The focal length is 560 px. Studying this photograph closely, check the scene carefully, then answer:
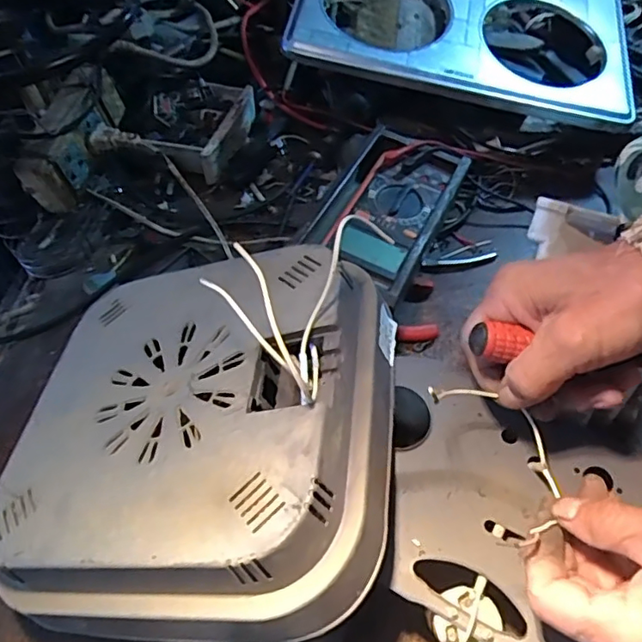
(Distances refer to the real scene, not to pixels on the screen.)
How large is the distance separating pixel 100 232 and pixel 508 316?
44.2 cm

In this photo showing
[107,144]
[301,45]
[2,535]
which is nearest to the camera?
[2,535]

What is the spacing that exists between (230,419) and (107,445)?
8.6 centimetres

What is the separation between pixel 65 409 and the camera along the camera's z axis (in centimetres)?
38.1

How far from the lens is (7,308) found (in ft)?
1.80

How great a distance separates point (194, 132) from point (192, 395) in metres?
0.37

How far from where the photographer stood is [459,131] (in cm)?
62.0

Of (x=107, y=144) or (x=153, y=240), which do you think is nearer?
(x=107, y=144)

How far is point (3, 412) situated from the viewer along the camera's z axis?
46.6 centimetres

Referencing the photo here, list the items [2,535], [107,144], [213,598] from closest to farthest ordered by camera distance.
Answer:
[213,598], [2,535], [107,144]

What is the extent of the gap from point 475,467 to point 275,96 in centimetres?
49.8

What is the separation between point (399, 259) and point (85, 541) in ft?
1.05

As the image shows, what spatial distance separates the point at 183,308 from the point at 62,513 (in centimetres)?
15.4

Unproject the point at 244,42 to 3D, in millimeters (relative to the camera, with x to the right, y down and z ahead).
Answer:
(-93, -336, 673)

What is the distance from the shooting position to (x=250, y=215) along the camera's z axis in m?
0.58

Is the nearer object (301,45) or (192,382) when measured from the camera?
(192,382)

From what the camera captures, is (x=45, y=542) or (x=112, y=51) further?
(x=112, y=51)

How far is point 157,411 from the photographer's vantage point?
1.149ft

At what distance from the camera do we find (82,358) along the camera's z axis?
40.9cm

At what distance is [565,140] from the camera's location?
60.8 centimetres

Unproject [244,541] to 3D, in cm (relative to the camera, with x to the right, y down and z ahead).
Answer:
(-3.6, 10.4, 26.3)

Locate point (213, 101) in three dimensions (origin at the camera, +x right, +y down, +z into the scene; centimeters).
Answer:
(-12.3, -25.0, 63.4)

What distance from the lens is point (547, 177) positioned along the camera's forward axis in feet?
1.97
